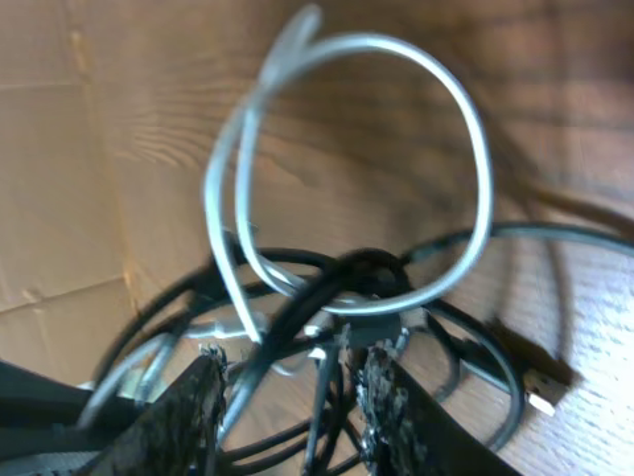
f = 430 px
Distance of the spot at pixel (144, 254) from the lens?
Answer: approximately 674 millimeters
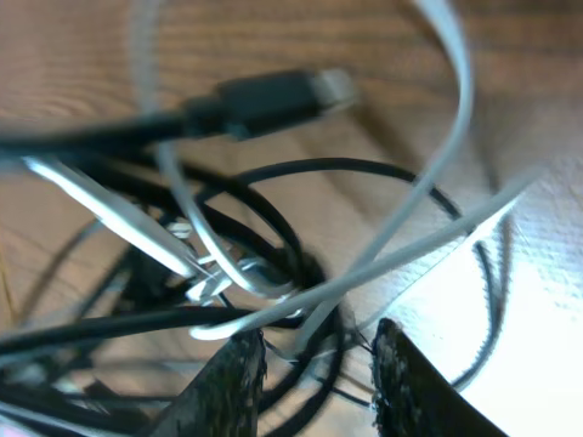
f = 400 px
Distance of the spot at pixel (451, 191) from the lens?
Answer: approximately 186 millimeters
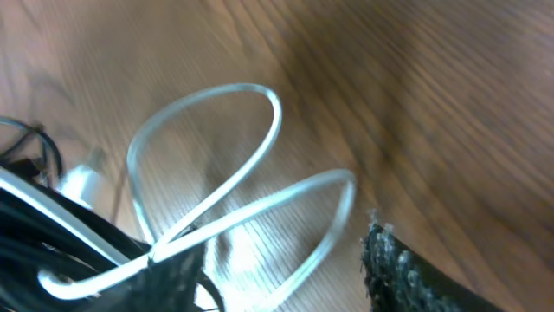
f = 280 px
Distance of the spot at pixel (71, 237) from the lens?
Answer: approximately 109 millimeters
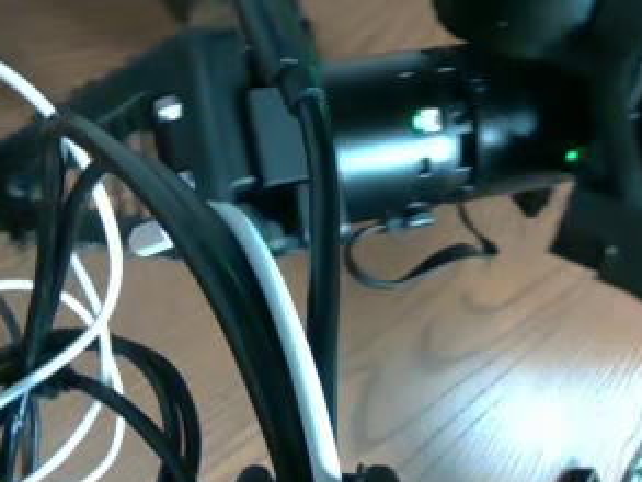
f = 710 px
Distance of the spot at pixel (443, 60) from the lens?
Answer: approximately 239 millimeters
